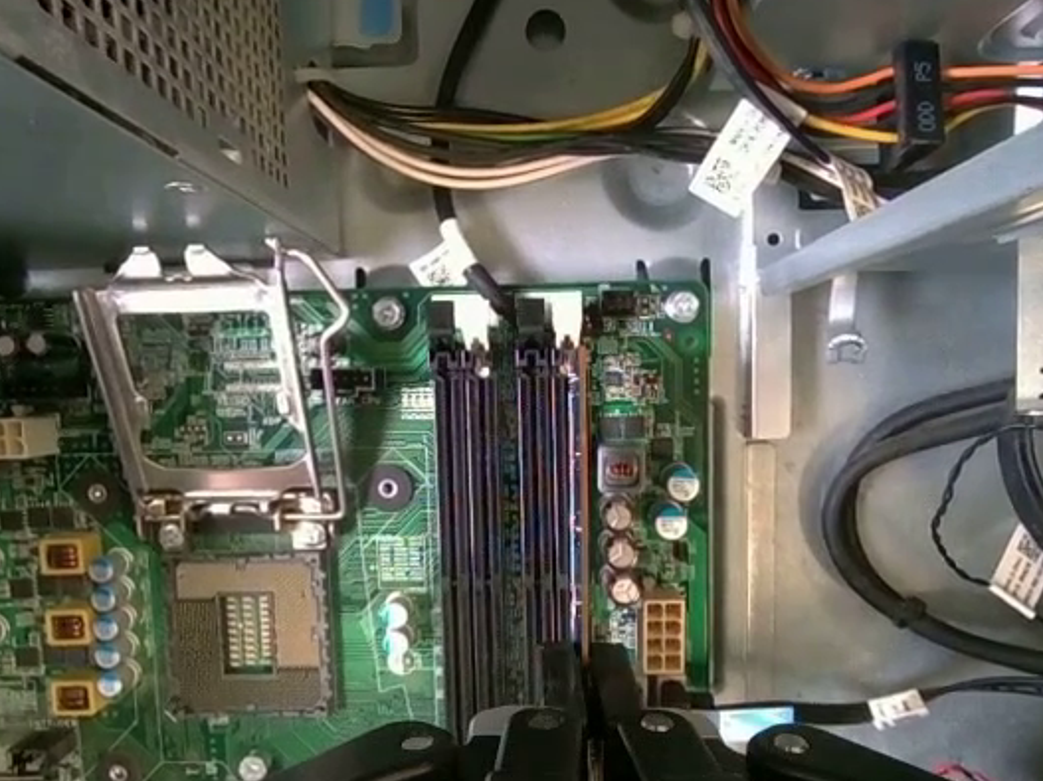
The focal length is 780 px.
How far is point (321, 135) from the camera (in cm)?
18.6
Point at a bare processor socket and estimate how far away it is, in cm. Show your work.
Location: (248, 633)
Edge pixels: (170, 637), (326, 633)
Apparent span = √((326 − 170)² + (637 − 633)²) = 156 px
Actual span ≈ 4.0 cm
Distance = focal length × actual span ÷ apparent span = 780 × 4.0 ÷ 156 = 20.0 cm
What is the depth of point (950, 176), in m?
0.102
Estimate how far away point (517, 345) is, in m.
0.181
